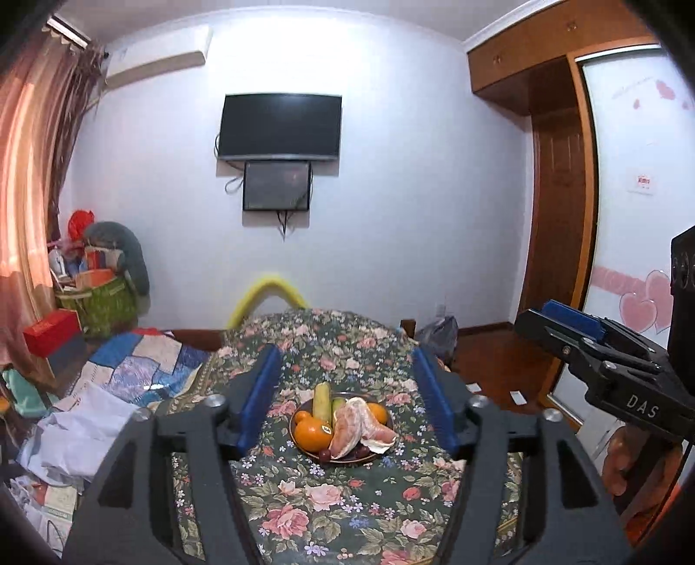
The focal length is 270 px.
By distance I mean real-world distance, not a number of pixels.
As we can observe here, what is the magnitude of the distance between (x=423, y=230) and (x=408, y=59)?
1322 mm

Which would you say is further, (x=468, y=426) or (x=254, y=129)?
(x=254, y=129)

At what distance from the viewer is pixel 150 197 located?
1.304 metres

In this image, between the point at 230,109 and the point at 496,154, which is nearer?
the point at 230,109

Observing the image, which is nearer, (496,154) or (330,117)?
(330,117)

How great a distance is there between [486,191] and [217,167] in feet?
6.316

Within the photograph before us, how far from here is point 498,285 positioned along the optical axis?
2081 mm

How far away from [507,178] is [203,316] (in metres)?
2.542

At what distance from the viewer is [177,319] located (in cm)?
153.8

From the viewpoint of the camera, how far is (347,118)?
4.832 feet

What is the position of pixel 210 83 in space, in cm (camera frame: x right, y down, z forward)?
(-88.3, -126.5, 120.1)

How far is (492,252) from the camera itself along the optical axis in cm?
197.0

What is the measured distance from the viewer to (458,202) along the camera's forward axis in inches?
70.20

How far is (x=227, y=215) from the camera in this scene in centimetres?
146.8

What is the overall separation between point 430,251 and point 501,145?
114.0 centimetres

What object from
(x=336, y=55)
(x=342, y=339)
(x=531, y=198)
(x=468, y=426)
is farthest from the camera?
(x=531, y=198)

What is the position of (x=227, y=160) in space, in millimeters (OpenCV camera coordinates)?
(-723, -719, 1377)

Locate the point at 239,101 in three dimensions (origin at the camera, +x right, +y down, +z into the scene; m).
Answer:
(-0.646, -1.057, 1.231)

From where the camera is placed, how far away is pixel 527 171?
1.836 meters

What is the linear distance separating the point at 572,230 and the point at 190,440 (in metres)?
2.309

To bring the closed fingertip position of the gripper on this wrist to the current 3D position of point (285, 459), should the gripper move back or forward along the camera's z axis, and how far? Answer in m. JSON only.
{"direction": "forward", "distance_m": 0.232}

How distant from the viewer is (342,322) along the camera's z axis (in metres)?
0.890

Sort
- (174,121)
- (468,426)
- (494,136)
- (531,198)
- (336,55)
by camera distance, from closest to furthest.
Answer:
(468,426) → (174,121) → (336,55) → (494,136) → (531,198)

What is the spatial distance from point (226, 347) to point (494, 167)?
2.170 m

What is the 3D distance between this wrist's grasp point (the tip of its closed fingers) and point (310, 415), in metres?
0.394

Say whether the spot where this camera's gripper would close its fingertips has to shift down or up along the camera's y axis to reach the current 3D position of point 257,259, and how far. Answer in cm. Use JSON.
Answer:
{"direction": "up", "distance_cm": 16.2}

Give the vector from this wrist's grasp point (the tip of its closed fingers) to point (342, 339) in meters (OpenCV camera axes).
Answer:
(-0.017, 0.147, 0.678)
